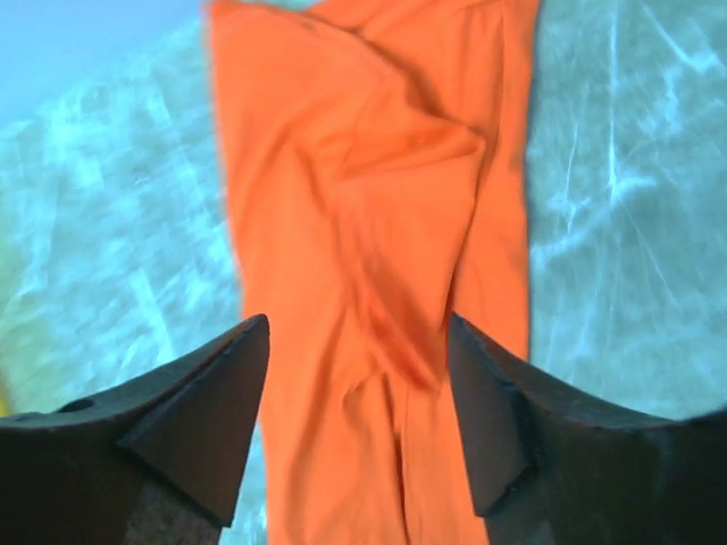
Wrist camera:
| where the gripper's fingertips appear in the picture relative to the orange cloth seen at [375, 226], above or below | Below. |
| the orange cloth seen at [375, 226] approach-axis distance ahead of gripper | 12.3 cm. |
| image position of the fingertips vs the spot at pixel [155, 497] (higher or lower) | Higher. |
